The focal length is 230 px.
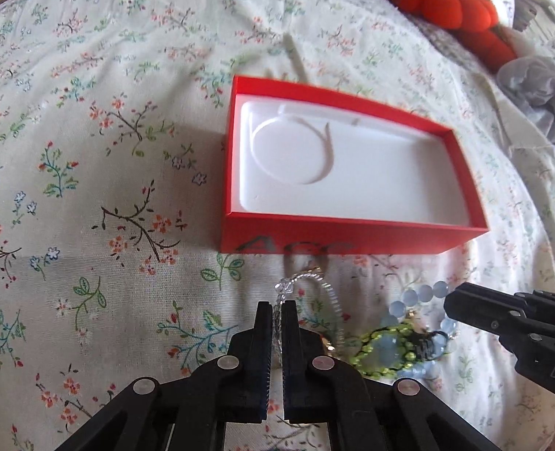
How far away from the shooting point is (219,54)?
234 mm

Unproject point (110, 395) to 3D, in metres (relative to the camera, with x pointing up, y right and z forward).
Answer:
(-0.095, -0.095, 0.105)

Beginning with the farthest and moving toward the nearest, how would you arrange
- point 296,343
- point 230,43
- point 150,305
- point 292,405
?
point 230,43, point 150,305, point 296,343, point 292,405

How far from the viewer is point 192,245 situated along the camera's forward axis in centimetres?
15.3

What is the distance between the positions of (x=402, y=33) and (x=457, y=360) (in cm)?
48.1

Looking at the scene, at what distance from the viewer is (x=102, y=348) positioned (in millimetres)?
115

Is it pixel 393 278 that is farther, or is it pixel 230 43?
pixel 230 43

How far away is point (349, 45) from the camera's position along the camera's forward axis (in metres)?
0.315

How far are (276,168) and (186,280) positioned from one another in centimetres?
8.2

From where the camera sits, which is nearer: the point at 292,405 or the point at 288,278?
the point at 292,405

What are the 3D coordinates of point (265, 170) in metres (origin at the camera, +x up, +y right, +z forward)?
(0.031, -0.007, 0.148)

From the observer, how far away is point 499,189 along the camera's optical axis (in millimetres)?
283

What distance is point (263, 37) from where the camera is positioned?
10.96 inches

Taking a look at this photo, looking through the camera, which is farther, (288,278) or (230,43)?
(230,43)

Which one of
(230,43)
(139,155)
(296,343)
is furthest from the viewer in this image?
(230,43)

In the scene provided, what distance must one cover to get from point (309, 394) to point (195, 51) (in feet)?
0.982

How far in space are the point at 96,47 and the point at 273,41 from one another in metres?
0.217

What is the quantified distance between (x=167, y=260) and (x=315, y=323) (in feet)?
0.325

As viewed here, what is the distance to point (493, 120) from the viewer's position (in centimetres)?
36.9

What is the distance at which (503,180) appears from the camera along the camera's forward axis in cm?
29.4

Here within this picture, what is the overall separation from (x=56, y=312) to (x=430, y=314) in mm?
261

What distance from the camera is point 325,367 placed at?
0.243ft

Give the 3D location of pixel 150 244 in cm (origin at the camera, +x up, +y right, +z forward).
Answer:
(-1.1, -7.3, 14.3)
